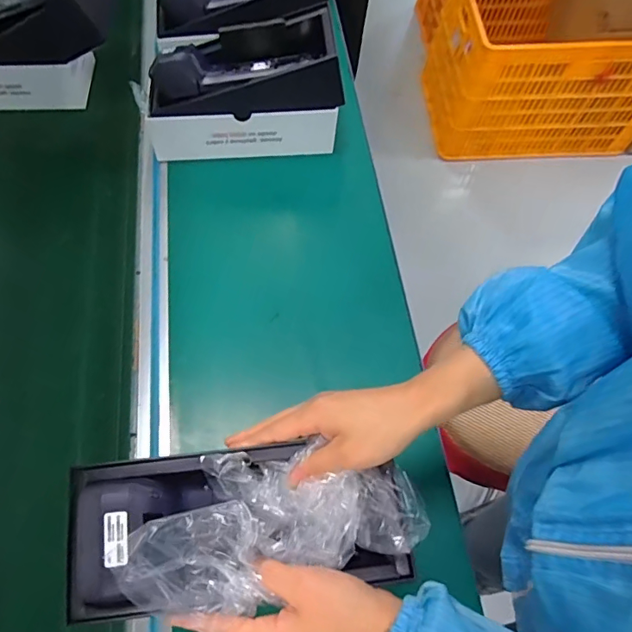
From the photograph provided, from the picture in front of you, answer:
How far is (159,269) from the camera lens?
627 mm

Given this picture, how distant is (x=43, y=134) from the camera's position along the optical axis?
729 millimetres

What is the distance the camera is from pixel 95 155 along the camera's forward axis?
2.339ft

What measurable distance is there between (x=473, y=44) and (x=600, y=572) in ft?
5.21

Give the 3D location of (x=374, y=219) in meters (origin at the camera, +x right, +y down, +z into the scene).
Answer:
(0.092, -0.157, 0.831)

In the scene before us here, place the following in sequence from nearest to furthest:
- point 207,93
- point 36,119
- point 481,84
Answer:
point 207,93, point 36,119, point 481,84

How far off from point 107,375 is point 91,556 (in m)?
0.29

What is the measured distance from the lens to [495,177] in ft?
5.92

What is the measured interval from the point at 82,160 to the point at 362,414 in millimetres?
606

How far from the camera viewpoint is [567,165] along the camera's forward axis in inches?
70.15

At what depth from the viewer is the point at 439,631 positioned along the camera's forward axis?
0.939 feet

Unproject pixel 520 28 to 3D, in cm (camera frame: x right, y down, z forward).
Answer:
(70.1, -99.7, 187.3)

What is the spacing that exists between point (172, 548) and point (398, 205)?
5.137 feet

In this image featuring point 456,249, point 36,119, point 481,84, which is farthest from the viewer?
point 456,249

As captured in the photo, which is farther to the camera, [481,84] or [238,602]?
[481,84]

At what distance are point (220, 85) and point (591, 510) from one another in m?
0.61

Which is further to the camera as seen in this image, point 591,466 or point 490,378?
point 490,378

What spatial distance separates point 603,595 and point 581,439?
0.289 ft

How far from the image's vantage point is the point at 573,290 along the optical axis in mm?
350

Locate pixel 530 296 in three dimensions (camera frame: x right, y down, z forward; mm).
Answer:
(146, -12, 355)

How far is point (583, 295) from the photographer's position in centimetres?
34.7

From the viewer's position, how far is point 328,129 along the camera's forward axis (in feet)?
2.30

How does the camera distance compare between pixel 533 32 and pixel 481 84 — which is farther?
pixel 533 32
